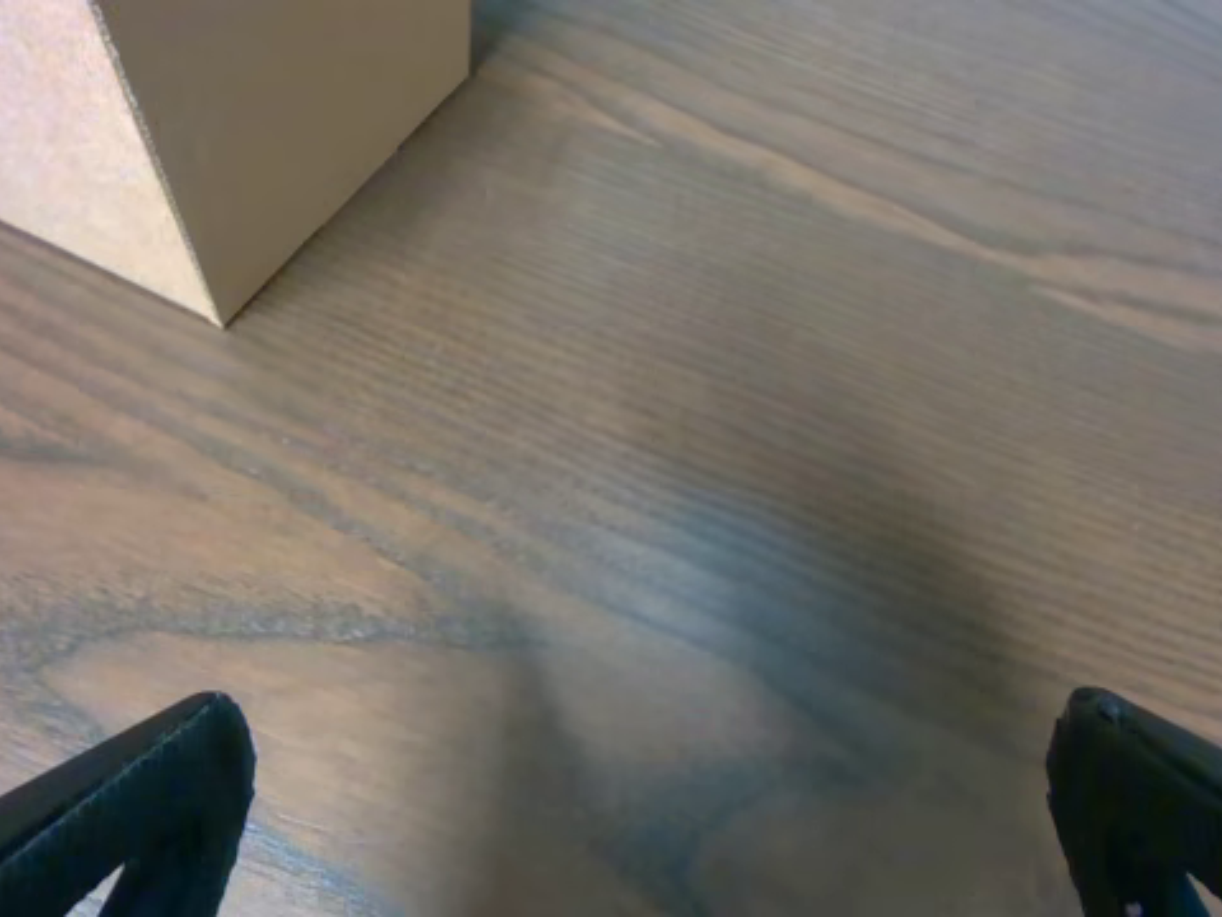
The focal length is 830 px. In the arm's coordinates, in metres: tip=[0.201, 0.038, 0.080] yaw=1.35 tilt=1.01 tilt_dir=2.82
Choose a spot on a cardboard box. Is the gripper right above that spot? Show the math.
Cardboard box: at (159, 128)
Where the gripper would land: (568, 861)
Offset right in the image ~ -0.100 m
Offset up in the image ~ 0.128 m
Image right, in the arm's axes = (cos(yaw), sin(yaw)) = (cos(1.35), sin(1.35)) = (0.219, 0.976)
Image up, in the arm's axes = (-sin(yaw), cos(yaw)) = (-0.976, 0.219)
Move = offset right * image right + offset up * image up = -0.100 * (0.219, 0.976) + 0.128 * (-0.976, 0.219) = (-0.147, -0.070) m
Goal = tip + move = (0.201, 0.038) + (-0.147, -0.070) = (0.054, -0.032) m
Length of the move = sqrt((-0.147)**2 + (-0.070)**2) = 0.163 m
Lined up (within 0.02 m)? 0.163 >= 0.02, so no
